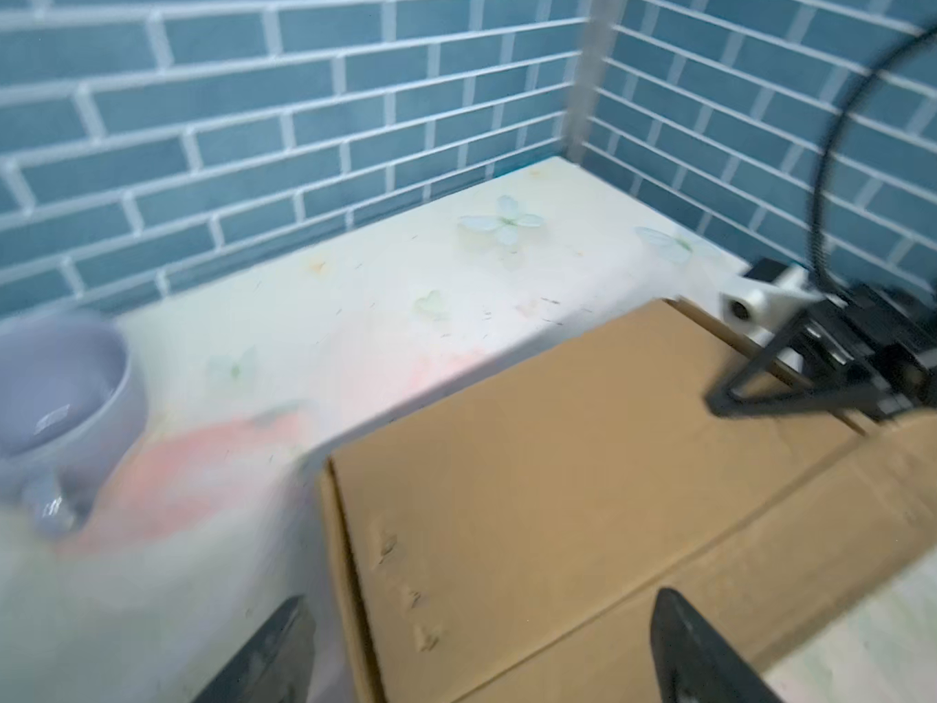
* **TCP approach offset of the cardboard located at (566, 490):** 13.8 centimeters.
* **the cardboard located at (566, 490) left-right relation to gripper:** Right.
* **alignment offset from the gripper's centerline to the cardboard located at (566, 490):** Right 5.3 centimeters and down 10.0 centimeters.
